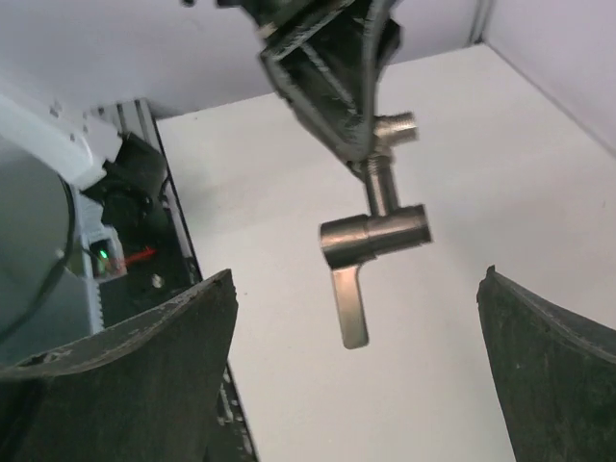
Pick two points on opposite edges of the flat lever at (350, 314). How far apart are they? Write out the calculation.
True span ≈ 4.8 cm
Endpoints: (345, 267), (354, 348)
Span in the image = sqrt((354 - 345)^2 + (348 - 267)^2) = 81 px
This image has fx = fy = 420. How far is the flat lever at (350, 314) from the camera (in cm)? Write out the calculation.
Distance = focal length * true span / span in the image = 420 * 4.8 / 81 = 24.9 cm
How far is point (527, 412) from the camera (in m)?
0.105
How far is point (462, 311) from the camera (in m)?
0.524
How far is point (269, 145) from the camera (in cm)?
67.4
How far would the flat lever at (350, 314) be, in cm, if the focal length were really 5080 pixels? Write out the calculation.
Distance = focal length * true span / span in the image = 5080 * 4.8 / 81 = 301.0 cm
